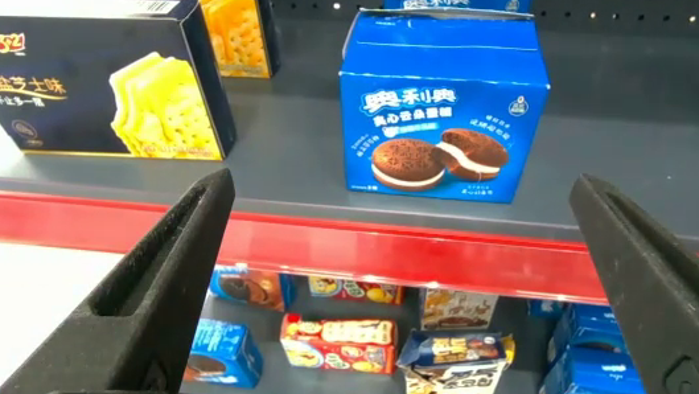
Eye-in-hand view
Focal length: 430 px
Prompt: Guess how far the spot at <295, 0> is from the lens.
Response: ~42.3 cm

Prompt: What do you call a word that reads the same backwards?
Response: A palindrome

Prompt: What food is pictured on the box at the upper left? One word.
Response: Crackers

Prompt: Compute the depth of the blue cookie box located at <445, 106> in camera coordinates.
Response: ~22.1 cm

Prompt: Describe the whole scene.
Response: Packaged snacks sit on two dark grey store shelves, and the upper shelf has a red front edge. Two dark gripper fingers reach in from the left and right sides. Boxes with pictures of crackers and cookies stand on the upper shelf, with more small packages below.

Prompt: The spot at <414, 119>: less than 50 cm from camera? Yes or no?
Response: Yes

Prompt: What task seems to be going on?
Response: Picking or stocking snacks

